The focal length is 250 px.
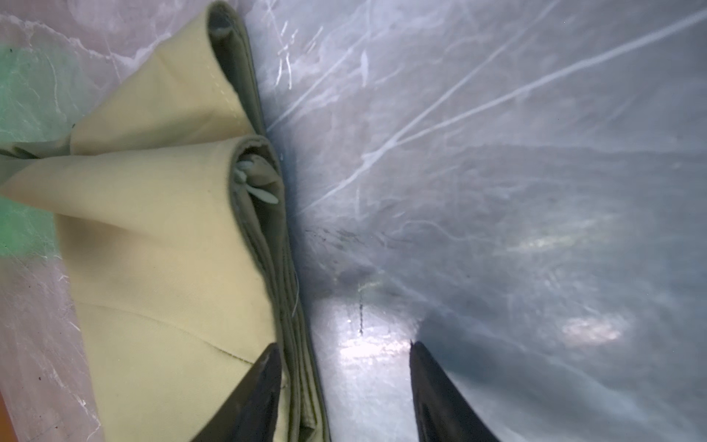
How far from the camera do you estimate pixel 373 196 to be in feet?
0.321

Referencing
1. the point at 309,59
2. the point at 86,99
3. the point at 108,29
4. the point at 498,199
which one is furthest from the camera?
the point at 86,99

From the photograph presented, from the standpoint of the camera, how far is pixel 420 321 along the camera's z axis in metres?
0.097

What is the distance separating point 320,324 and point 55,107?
268mm

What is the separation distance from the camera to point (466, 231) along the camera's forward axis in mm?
86

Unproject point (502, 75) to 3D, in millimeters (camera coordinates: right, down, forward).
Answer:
(48, -39, 75)

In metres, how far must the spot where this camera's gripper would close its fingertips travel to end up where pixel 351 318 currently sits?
0.018

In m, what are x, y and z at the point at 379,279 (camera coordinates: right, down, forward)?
(0.014, 0.025, 0.102)

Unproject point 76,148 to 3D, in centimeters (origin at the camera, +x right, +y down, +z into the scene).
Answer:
(-18.3, -4.2, 16.9)

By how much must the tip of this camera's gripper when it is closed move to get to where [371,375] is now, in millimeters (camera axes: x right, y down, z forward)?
(13, 17, 16)

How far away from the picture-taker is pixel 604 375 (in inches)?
2.96

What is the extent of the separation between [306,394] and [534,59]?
149 millimetres

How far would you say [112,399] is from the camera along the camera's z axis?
0.195 metres

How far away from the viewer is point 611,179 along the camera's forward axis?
68mm

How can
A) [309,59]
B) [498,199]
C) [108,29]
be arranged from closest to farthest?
1. [498,199]
2. [309,59]
3. [108,29]

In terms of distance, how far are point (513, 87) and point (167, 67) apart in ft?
0.472

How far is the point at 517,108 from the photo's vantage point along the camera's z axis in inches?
2.95

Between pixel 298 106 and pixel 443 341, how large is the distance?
0.348ft

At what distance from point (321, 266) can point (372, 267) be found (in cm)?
2.5

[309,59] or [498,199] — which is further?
[309,59]

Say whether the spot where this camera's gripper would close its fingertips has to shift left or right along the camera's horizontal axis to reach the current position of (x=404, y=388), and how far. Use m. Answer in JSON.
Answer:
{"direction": "right", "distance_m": 0.026}

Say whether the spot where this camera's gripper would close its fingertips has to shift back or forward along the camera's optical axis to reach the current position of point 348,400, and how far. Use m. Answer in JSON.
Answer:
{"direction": "forward", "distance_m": 0.023}

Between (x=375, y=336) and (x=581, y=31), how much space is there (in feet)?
0.377

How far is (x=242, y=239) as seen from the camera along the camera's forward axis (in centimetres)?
9.5

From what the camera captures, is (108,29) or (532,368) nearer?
(532,368)

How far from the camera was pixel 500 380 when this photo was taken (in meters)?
0.088
